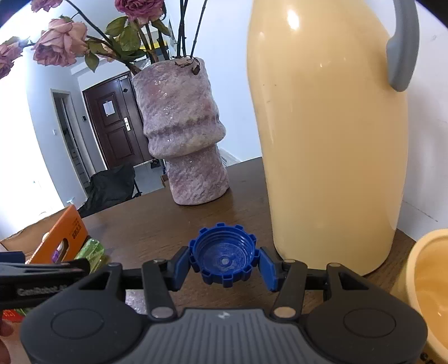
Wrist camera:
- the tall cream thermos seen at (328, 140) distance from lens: 111 mm
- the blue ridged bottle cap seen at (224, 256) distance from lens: 141 mm
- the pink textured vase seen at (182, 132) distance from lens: 279 mm
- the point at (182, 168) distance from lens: 320 mm
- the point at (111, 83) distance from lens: 3335 mm
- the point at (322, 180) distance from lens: 125 mm
